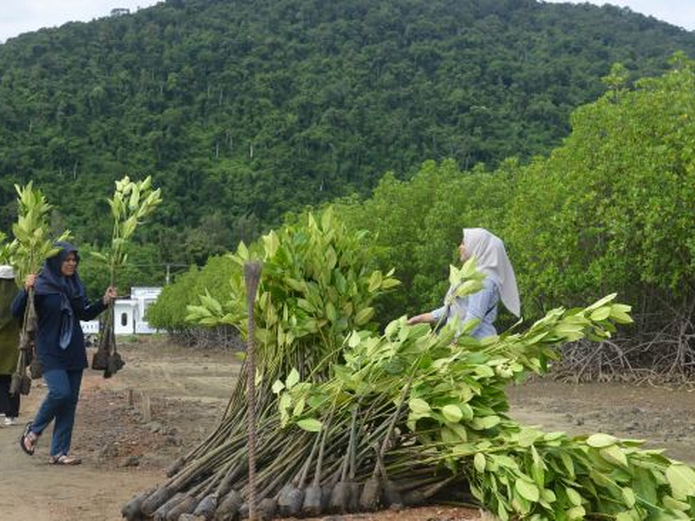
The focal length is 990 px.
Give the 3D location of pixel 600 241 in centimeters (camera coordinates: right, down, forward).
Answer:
(499, -38, 1950)

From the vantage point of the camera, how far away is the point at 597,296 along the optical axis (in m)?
21.1

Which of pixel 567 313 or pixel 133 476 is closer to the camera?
pixel 567 313

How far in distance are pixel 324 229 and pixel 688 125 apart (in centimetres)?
1216

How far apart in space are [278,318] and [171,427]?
5656 millimetres

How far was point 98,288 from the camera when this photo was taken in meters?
79.2

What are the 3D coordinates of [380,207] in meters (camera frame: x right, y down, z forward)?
(1.05, -1.68, 31.23)

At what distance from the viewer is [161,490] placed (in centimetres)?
570

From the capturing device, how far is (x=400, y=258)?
2953 centimetres

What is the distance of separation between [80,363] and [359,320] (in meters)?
3.17

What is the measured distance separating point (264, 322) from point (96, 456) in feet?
11.2

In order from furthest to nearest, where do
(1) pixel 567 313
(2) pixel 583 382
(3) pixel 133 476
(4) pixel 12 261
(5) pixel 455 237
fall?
1. (5) pixel 455 237
2. (2) pixel 583 382
3. (4) pixel 12 261
4. (3) pixel 133 476
5. (1) pixel 567 313

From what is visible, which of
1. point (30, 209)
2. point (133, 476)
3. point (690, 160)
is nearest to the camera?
point (133, 476)

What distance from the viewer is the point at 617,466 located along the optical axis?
4613 millimetres

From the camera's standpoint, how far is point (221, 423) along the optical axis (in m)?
6.23

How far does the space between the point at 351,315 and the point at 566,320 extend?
5.47 ft

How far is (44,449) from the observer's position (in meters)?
9.39

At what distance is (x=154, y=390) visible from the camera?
63.2ft

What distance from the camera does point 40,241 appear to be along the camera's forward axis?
9.36m

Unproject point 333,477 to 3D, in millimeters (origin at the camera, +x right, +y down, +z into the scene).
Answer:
(-73, 1178, 5399)

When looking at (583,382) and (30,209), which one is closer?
(30,209)

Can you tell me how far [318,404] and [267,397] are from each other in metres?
0.66
